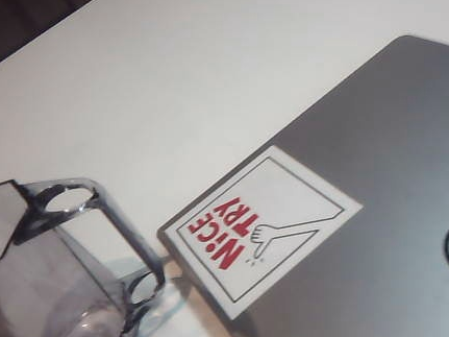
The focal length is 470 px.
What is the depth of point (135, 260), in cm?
32.4
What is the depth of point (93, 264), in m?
0.252
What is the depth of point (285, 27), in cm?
46.7
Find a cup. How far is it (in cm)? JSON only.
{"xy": [46, 296], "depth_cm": 22.7}
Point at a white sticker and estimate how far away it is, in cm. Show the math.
Location: (258, 229)
Opposite edges: (194, 277), (314, 174)
Size in pixels = √((314 − 194)² + (277 − 174)²) = 158 px
Actual size ≈ 9.2 cm
Distance from the camera = focal length × actual size ÷ size in pixels = 470 × 9.2 ÷ 158 = 27.4 cm
